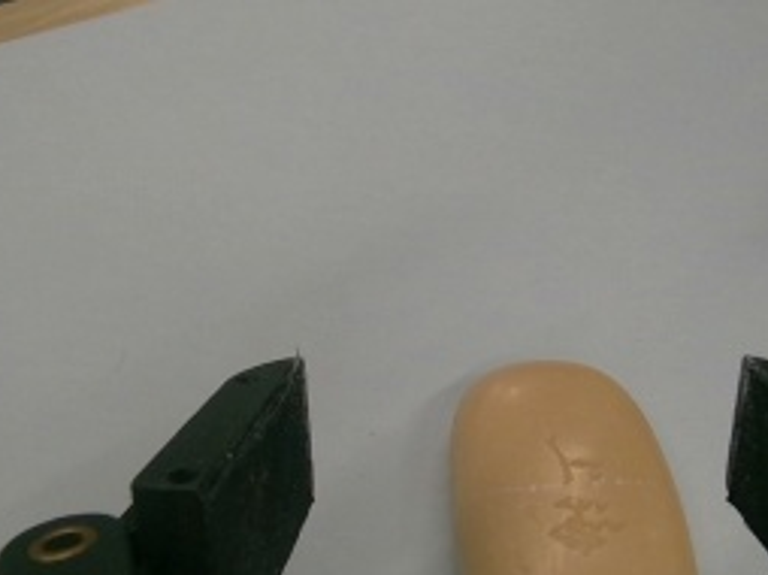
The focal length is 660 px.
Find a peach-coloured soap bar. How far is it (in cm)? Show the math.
Pixel: (572, 540)
Edges: (461, 563), (683, 518)
Apparent size = sqrt((683 - 461)^2 + (563 - 518)^2) = 227 px
True size ≈ 5.5 cm
Depth = focal length * true size / apparent size = 660 * 5.5 / 227 = 16.0 cm
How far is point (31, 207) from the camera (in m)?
0.233
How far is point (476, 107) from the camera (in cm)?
28.5
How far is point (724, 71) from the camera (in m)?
0.315
